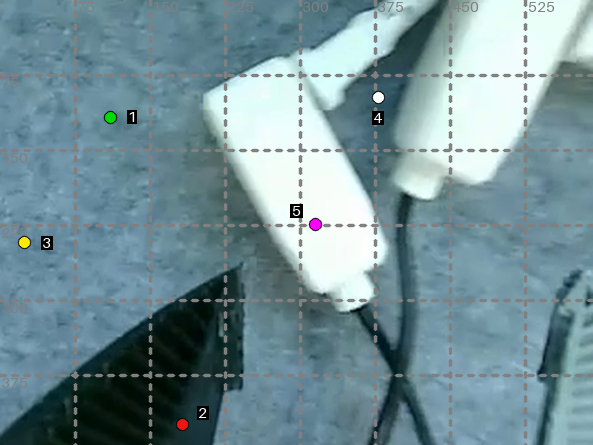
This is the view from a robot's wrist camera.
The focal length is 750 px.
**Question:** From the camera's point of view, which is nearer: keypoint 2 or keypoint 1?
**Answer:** Keypoint 2 is nearer the lens.

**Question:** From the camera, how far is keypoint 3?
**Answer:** About 18.5 centimetres.

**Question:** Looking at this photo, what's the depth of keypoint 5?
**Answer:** Roughly 15.2 centimetres.

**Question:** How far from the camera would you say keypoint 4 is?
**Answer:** Looks like 17.5 centimetres.

